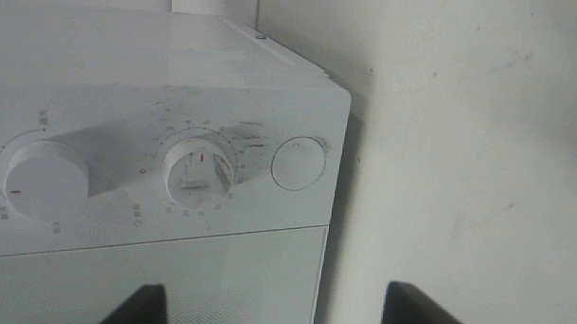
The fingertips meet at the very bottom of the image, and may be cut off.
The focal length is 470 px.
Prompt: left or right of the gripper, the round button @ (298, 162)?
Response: Right

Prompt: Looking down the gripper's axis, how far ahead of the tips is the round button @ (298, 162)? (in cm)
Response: 17.4 cm

